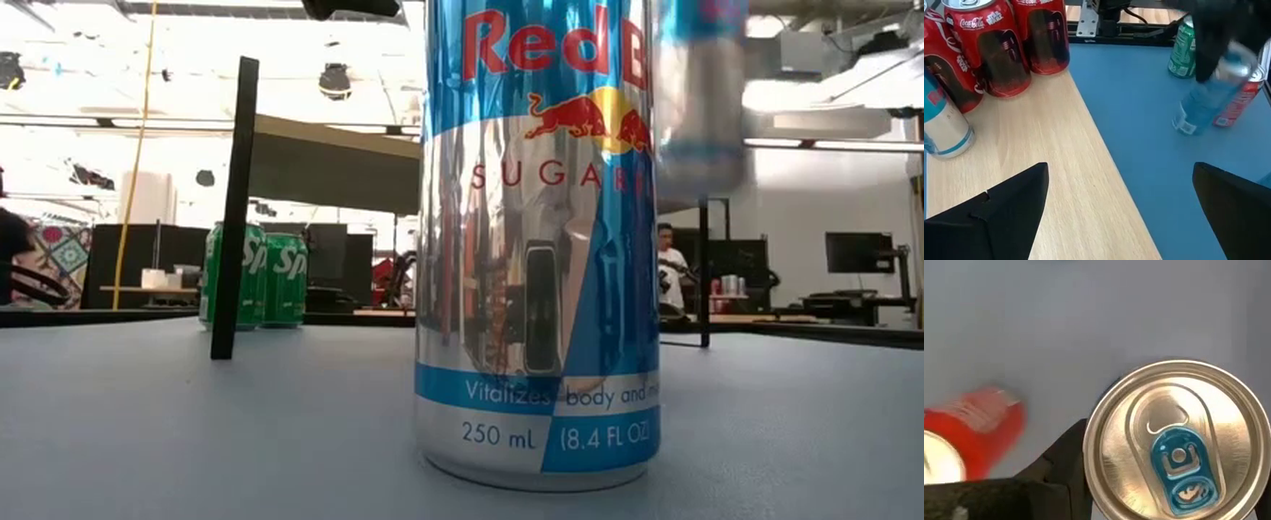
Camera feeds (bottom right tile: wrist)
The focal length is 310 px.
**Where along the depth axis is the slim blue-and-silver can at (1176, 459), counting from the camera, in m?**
Maybe 0.080 metres.

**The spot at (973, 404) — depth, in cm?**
Depth: 23.4 centimetres.

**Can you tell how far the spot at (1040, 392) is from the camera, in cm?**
I'd estimate 29.7 centimetres.

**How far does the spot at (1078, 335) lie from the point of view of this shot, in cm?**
About 29.3 centimetres from the camera.

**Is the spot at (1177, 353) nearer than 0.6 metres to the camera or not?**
yep

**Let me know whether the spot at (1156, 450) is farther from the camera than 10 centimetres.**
nope

